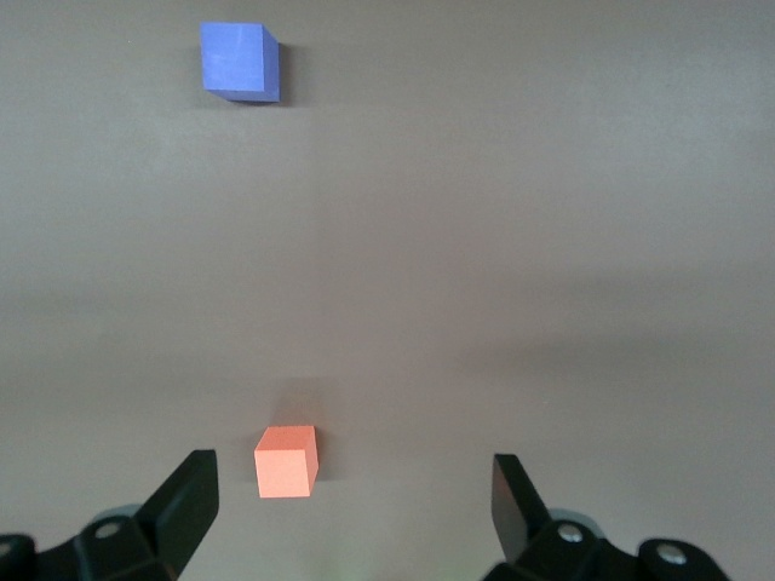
> Give the fingertip-relative position of the blue block located at (x=240, y=51), gripper frame.
0.130 metres to the left, 0.256 metres up and 0.314 metres forward from the fingertips.
> Tell the distance of the fingers tips to the orange block located at (x=286, y=450).
About 0.416 metres straight-line.
